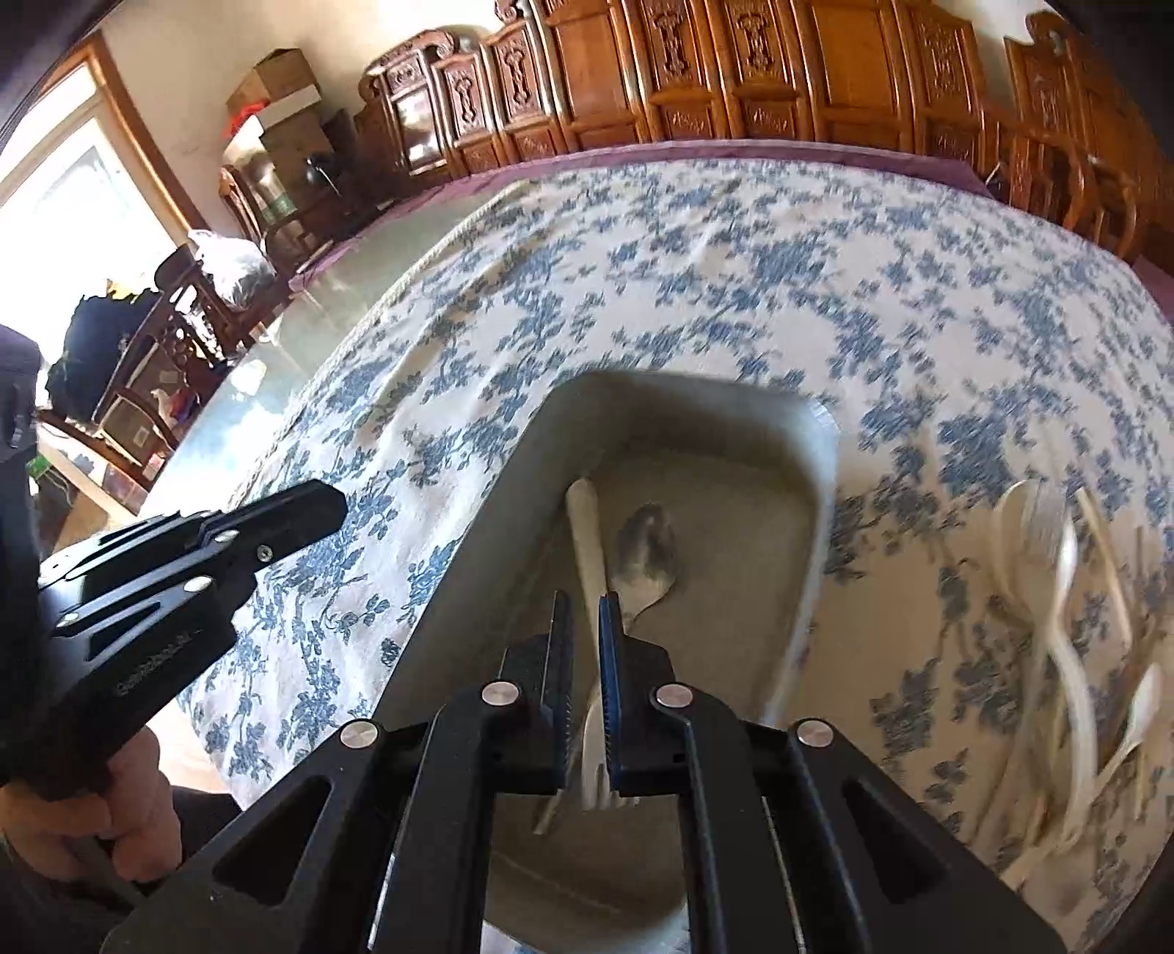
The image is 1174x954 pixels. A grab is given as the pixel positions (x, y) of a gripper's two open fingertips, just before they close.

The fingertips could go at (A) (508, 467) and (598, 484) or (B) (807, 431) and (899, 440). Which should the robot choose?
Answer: A

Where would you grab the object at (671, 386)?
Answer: [[769, 507], [875, 514]]

